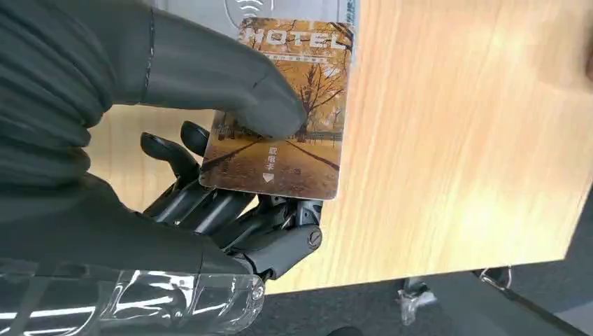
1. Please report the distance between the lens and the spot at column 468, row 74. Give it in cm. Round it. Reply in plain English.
27 cm, roughly.
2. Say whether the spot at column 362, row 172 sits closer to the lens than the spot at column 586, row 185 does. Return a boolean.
True
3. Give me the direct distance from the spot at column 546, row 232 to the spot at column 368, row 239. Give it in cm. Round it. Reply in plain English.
I get 29 cm.
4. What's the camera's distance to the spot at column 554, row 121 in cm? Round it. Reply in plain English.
It's 34 cm away.
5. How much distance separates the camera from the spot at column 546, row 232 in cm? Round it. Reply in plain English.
Maybe 39 cm.
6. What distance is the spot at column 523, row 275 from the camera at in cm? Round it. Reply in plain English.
It's 191 cm away.
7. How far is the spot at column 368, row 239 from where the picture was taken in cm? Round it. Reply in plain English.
Roughly 27 cm from the viewpoint.
